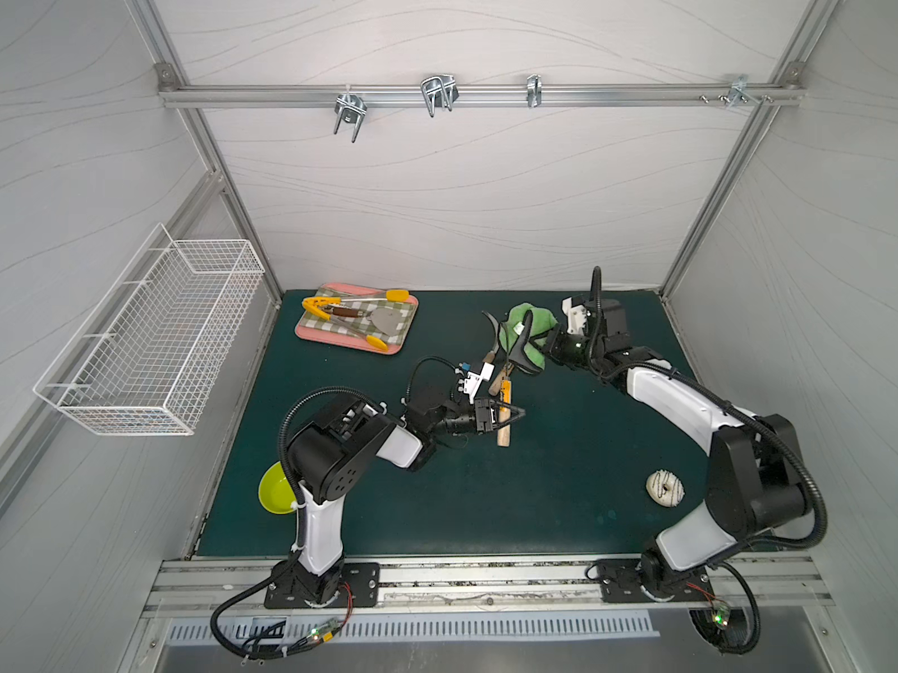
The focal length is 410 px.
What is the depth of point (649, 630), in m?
0.712
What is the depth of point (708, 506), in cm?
50.9
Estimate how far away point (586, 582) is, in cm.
76.5
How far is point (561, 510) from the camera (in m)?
0.839
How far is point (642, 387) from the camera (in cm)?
62.1
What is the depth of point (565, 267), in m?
1.224
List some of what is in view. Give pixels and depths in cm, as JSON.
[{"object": "wooden-handled steel spatula", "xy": [384, 320], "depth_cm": 115.0}, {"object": "white frosted donut", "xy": [663, 486], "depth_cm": 84.6}, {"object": "yellow-tipped steel tongs", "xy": [316, 304], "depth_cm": 116.2}, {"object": "green checkered cloth", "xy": [358, 315], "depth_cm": 115.0}, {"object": "pink plastic tray", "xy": [362, 341], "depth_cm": 110.7}]
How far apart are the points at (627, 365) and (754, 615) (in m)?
0.514
